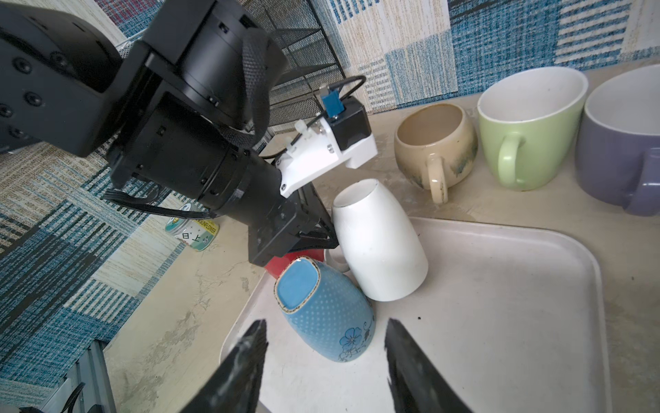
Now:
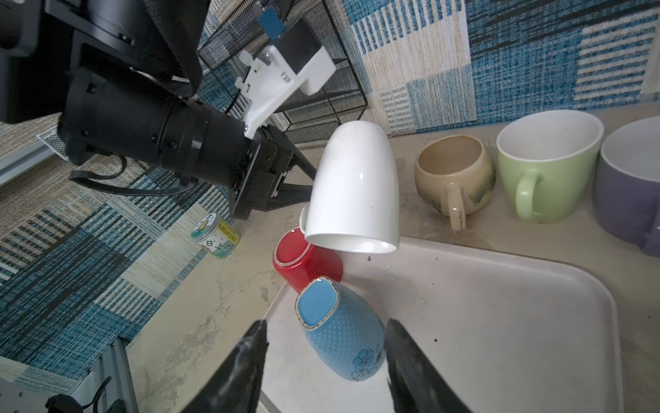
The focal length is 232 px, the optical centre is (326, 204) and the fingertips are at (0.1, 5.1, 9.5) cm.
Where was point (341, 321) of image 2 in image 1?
[324, 301]
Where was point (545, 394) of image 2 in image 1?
[529, 367]
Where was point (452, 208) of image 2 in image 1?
[433, 180]
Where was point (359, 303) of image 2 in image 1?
[342, 280]
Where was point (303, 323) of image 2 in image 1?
[282, 307]
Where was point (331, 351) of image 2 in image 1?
[316, 333]
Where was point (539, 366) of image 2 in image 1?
[523, 338]
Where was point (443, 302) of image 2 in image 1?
[427, 279]
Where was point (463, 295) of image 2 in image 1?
[447, 270]
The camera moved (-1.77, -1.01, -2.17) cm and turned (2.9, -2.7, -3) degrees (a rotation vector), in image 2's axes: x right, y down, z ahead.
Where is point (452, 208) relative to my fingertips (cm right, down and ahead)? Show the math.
Match in image 1: (433, 180)
Lens distortion: small, but non-square pixels can throw off triangulation
Depth by eye ≈ 28.1 cm
Right of the camera = (x − centre x) × depth ÷ focal length = (452 − 326) × 28.1 ÷ 232 = 15.3 cm
Down from the camera = (y − centre y) × depth ÷ focal length = (208 − 204) × 28.1 ÷ 232 = 0.5 cm
From the fingertips = (right, down, depth) − fingertips = (15.3, 0.5, 28.1) − (0.1, 5.1, 9.5) = (15.2, -4.6, 18.6) cm
Would closing now pinch that exact spot? no
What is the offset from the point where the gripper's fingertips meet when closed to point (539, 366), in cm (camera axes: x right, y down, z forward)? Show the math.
Match in image 1: (523, 338)
Lens distortion: small
Corrected for the turn = (523, 338) rotated by (-2.9, 2.7, 3) degrees = (541, 372)
Parallax in y = 372 − 366 = 6 px, too small to triangulate
Depth by eye ≈ 20.9 cm
Right of the camera ≈ 19.3 cm
Down from the camera ≈ 13.6 cm
From the fingertips = (right, down, depth) − fingertips = (19.3, 13.6, 20.9) − (0.1, 5.1, 9.5) = (19.2, 8.5, 11.4) cm
Would closing now pinch that exact spot? no
